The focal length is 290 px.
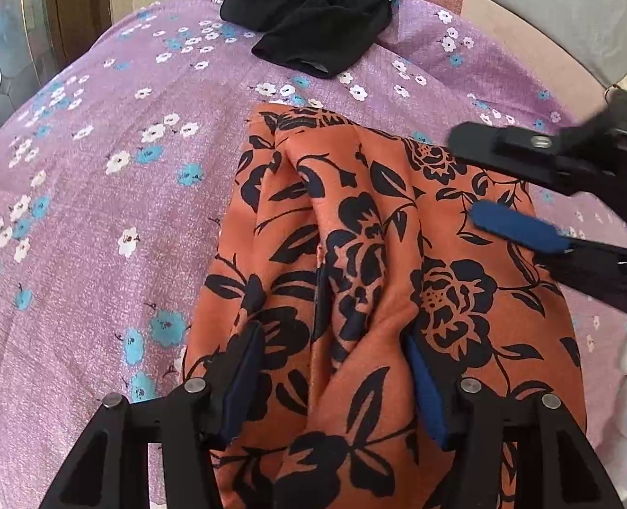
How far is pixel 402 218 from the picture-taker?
139mm

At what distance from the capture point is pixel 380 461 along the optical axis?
0.244 ft

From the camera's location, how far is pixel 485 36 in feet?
1.013

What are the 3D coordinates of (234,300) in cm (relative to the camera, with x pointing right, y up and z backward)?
(-3.8, -2.2, -13.7)

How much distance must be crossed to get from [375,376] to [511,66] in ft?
1.722

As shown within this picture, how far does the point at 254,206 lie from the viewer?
0.161 m

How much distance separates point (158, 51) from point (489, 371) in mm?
494

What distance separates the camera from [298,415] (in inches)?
4.06

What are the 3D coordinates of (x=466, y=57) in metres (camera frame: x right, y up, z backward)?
(0.246, 0.326, -0.348)

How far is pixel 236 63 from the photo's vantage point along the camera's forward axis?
0.959ft

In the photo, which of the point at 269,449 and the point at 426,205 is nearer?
the point at 269,449

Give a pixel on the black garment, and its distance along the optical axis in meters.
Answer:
(315, 25), 0.297 meters

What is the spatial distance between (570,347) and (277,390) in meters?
0.166

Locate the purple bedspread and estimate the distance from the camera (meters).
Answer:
[92,194], 0.175 meters

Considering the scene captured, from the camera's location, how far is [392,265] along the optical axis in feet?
0.402

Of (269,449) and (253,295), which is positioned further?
(253,295)

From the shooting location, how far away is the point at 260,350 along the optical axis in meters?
0.107

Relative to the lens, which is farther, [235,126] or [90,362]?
[235,126]

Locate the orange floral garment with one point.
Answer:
(376, 289)

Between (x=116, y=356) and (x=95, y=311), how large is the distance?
3.2 centimetres
